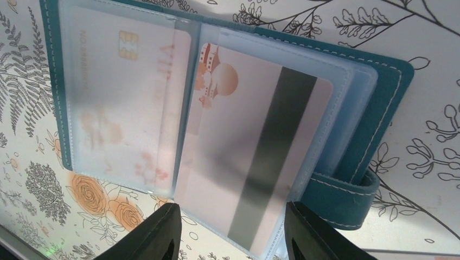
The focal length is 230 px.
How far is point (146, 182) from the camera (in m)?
0.132
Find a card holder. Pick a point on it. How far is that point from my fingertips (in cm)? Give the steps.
Where the fingertips would meet: pixel (235, 214), depth ≈ 9.5 cm
Card holder: pixel (184, 88), depth ≈ 10.5 cm
Ahead = object depth − fingertip depth = 10.5 − 9.5 = 1.0 cm
Right of the fingertips ≈ -2.3 cm
Down from the fingertips ≈ -5.4 cm
Total distance = √(ahead² + right² + down²) = √(1.0² + (-2.3)² + (-5.4)²) = 6.0 cm
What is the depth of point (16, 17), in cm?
15.3
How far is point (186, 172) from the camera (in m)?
0.118
